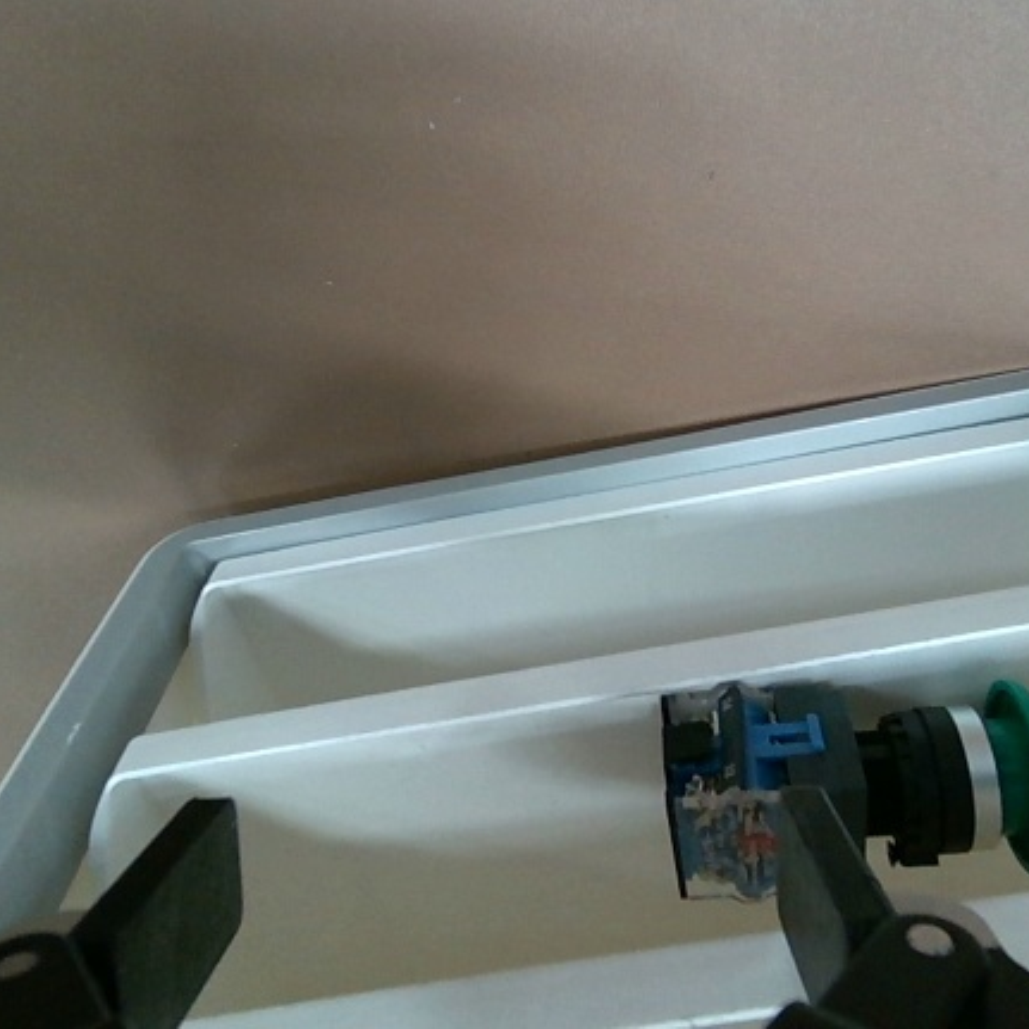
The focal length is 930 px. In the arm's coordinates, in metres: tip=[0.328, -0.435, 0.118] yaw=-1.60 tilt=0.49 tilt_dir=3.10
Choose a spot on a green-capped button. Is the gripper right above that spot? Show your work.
Green-capped button: at (925, 779)
Going straight down, the gripper lands at: (534, 469)
Offset right in the image: about 0.078 m
Offset up in the image: about -0.007 m
Image right, in the arm's axes = (cos(yaw), sin(yaw)) = (cos(-1.60), sin(-1.60)) = (-0.029, -1.000)
Image up, in the arm's axes = (-sin(yaw), cos(yaw)) = (1.000, -0.029)
Move = offset right * image right + offset up * image up = 0.078 * (-0.029, -1.000) + (-0.007) * (1.000, -0.029) = (-0.009, -0.078) m
Target = tip + move = (0.328, -0.435) + (-0.009, -0.078) = (0.319, -0.513) m
Length of the move = sqrt((-0.009)^2 + (-0.078)^2) = 0.079 m
Lined up (within 0.02 m)? 0.079 >= 0.02, so no
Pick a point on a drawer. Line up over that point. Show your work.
Drawer: at (495, 839)
Going straight down, the gripper lands at: (534, 469)
Offset right in the image: about -0.008 m
Offset up in the image: about -0.044 m
Image right, in the arm's axes = (cos(yaw), sin(yaw)) = (cos(-1.60), sin(-1.60)) = (-0.029, -1.000)
Image up, in the arm's axes = (-sin(yaw), cos(yaw)) = (1.000, -0.029)
Move = offset right * image right + offset up * image up = -0.008 * (-0.029, -1.000) + (-0.044) * (1.000, -0.029) = (-0.044, 0.009) m
Target = tip + move = (0.328, -0.435) + (-0.044, 0.009) = (0.284, -0.426) m
Length of the move = sqrt((-0.044)^2 + 0.009^2) = 0.045 m
Lined up before moving (within 0.02 m)? 0.045 >= 0.02, so no
